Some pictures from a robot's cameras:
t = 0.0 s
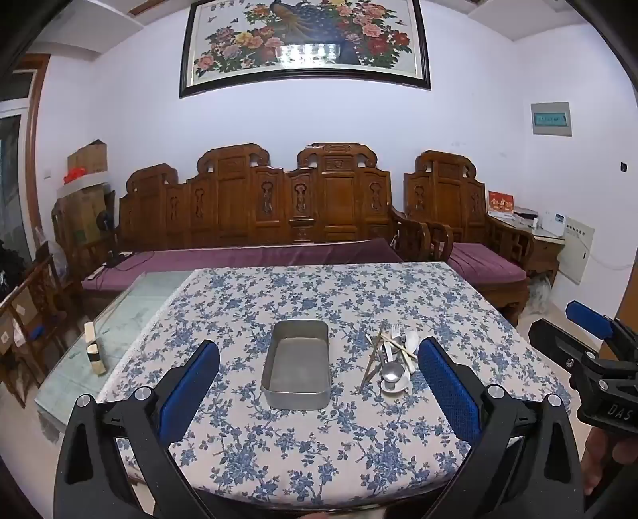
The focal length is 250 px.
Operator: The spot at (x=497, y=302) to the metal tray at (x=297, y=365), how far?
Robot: about 1242 millimetres
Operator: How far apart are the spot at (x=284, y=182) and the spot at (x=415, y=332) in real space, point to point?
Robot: about 1292 millimetres
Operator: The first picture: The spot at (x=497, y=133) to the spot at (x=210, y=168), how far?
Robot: about 2259 millimetres
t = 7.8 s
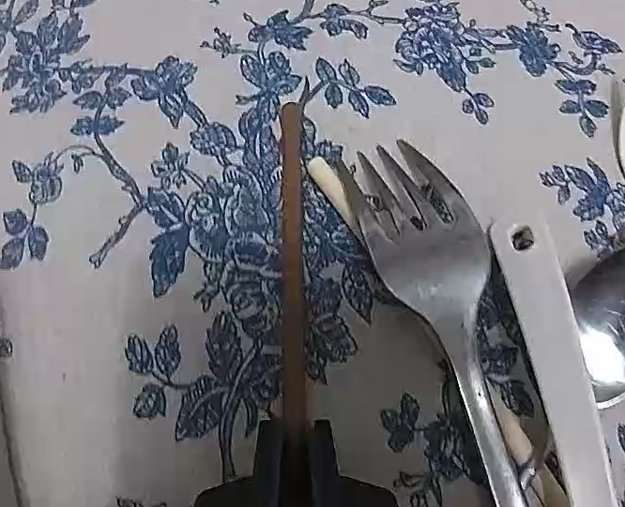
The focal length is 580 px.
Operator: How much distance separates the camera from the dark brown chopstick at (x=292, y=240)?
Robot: about 149 millimetres
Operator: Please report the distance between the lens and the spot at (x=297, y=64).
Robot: about 174 millimetres
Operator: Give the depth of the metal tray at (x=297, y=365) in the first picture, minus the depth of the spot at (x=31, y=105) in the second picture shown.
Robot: 325 millimetres
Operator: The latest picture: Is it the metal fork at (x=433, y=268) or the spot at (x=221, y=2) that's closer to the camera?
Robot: the metal fork at (x=433, y=268)
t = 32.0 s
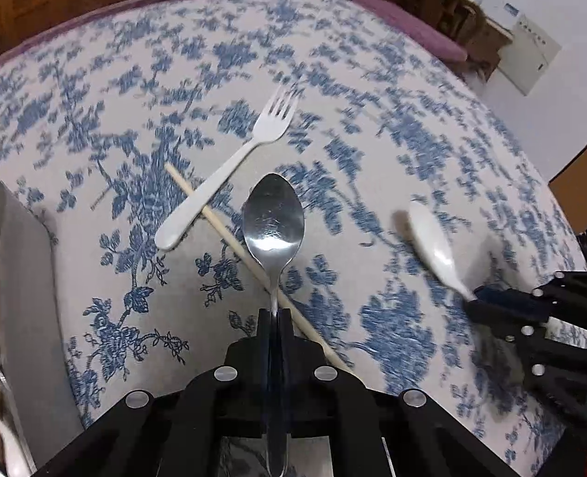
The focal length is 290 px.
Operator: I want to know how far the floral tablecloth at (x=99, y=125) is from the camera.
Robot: about 185 millimetres
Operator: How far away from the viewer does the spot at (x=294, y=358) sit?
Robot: about 88 millimetres
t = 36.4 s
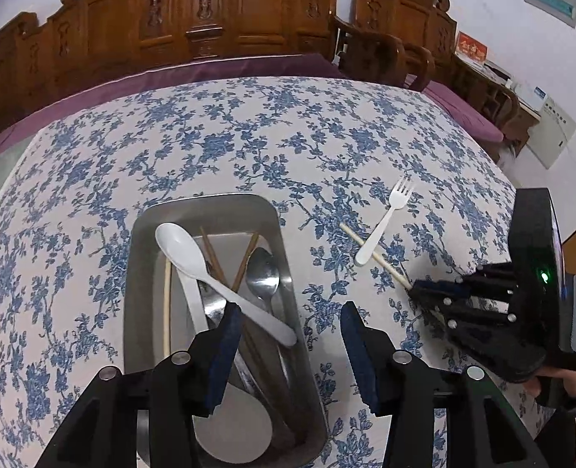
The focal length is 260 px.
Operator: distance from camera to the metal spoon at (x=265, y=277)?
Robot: about 227 millimetres
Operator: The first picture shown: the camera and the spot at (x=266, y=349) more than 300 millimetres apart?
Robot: yes
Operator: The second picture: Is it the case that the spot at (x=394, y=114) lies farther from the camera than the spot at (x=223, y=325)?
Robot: yes
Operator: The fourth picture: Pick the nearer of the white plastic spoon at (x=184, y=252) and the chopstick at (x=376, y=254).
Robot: the white plastic spoon
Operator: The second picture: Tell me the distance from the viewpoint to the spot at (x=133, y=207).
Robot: about 154 millimetres
